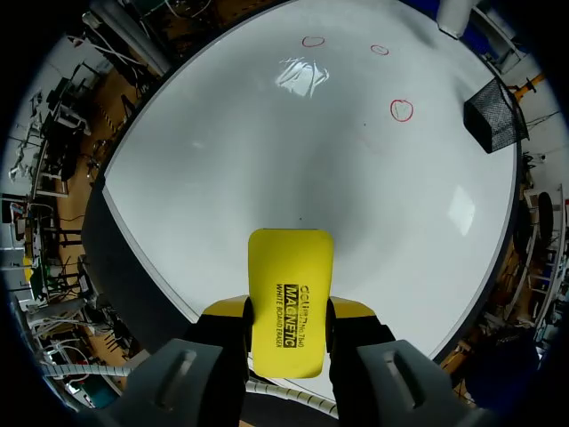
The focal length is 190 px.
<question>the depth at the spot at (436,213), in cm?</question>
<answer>About 16.1cm</answer>
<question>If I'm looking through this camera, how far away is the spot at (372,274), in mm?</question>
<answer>About 165mm</answer>
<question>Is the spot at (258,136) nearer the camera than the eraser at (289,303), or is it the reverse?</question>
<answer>The eraser at (289,303)</answer>
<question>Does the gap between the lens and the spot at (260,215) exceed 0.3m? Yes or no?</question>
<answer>No</answer>
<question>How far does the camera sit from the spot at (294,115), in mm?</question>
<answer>About 177mm</answer>
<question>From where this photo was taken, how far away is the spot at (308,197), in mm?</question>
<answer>About 172mm</answer>
